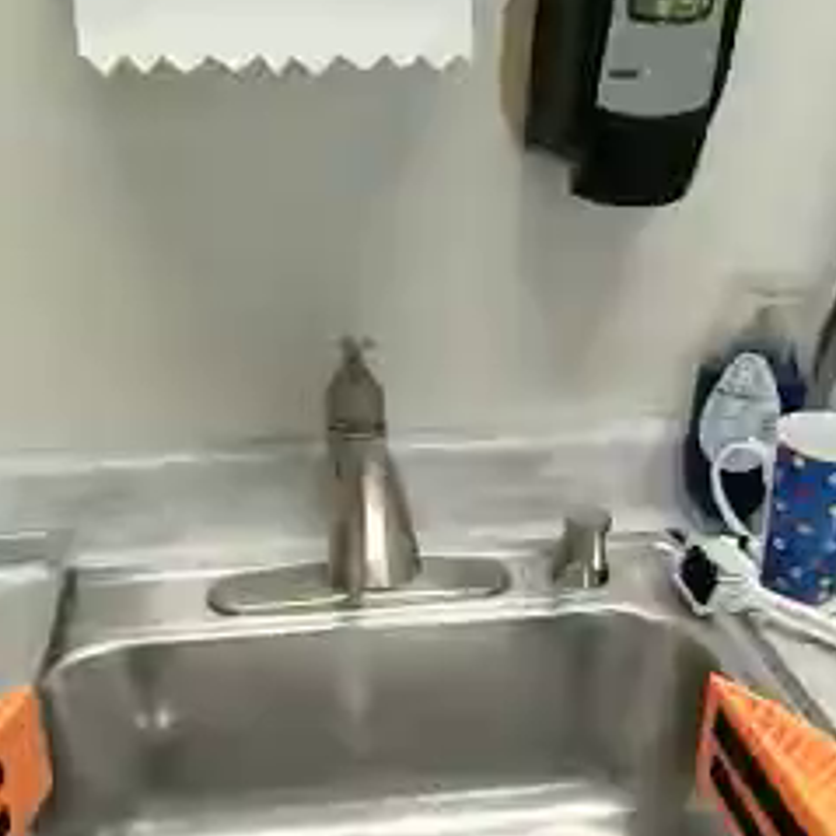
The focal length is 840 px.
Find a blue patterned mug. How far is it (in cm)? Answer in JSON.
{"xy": [834, 459], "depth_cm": 61.4}
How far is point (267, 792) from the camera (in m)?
0.735
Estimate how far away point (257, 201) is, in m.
0.650
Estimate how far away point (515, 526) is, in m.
0.794
